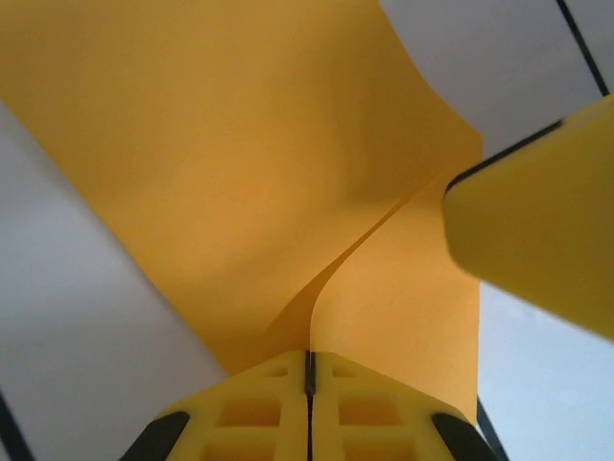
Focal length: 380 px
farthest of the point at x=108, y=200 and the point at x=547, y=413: point at x=547, y=413
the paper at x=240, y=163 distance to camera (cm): 9.5
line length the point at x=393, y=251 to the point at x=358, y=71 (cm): 5.2
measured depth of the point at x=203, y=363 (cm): 9.0
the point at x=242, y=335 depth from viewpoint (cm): 9.1
